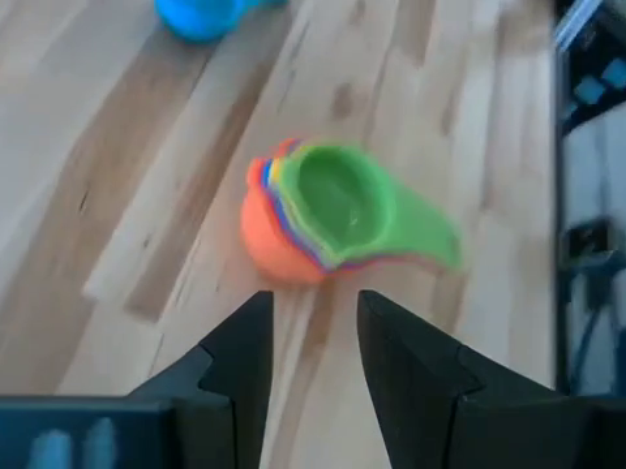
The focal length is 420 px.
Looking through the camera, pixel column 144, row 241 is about 242 mm away.
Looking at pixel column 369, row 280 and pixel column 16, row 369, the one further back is pixel column 369, row 280.
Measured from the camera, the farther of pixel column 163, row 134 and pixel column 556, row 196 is pixel column 556, row 196.
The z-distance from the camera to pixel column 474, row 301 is 353 mm.
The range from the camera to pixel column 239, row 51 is 323 mm.
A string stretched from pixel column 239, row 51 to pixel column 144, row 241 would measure 172 mm.
